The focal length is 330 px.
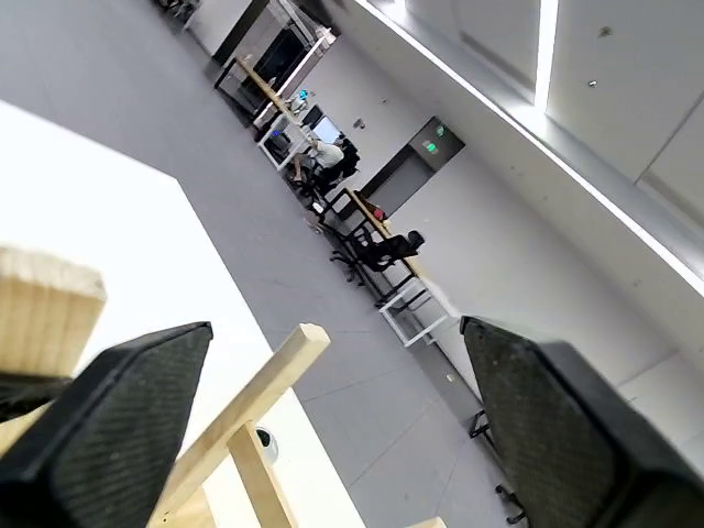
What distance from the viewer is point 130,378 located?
2.48 inches

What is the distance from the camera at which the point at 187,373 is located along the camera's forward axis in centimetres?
8.6

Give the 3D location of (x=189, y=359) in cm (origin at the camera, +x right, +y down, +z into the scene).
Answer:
(-4.1, 1.7, 8.7)

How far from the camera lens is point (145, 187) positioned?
64.4 cm

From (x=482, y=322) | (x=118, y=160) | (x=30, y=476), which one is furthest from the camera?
(x=118, y=160)

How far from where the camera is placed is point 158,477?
74 millimetres

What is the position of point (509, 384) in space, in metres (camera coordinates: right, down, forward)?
(0.037, 0.021, 0.075)

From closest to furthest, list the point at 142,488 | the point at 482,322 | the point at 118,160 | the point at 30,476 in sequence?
the point at 30,476 < the point at 142,488 < the point at 482,322 < the point at 118,160

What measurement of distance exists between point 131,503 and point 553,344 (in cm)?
9.0

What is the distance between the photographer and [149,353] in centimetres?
6.8

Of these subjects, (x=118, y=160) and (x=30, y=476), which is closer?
(x=30, y=476)

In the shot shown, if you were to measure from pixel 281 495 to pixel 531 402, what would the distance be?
0.636 feet

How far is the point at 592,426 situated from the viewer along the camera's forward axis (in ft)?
0.174

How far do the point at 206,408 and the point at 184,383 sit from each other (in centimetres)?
37.2

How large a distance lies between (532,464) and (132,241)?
593 mm

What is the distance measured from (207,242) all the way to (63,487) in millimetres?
671

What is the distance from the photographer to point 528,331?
0.250 ft

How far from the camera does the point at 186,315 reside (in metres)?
0.493

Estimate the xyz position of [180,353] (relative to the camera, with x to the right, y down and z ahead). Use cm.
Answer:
(-4.0, 1.5, 8.1)

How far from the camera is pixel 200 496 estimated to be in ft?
1.101

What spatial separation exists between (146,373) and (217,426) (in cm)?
18.7

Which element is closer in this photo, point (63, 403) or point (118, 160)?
point (63, 403)

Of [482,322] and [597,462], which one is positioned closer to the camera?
[597,462]
